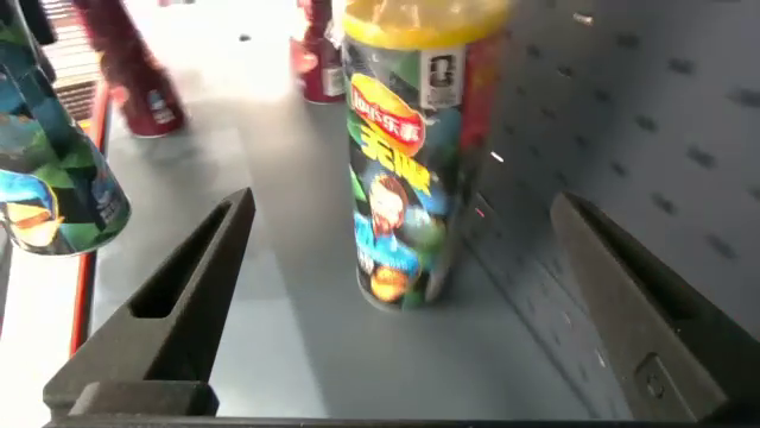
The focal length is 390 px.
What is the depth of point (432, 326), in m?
0.30
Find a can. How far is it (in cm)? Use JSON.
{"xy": [423, 88], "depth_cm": 16.8}
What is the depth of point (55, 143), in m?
0.21
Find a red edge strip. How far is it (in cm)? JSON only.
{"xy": [99, 126], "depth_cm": 43.8}
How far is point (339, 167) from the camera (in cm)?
40.8
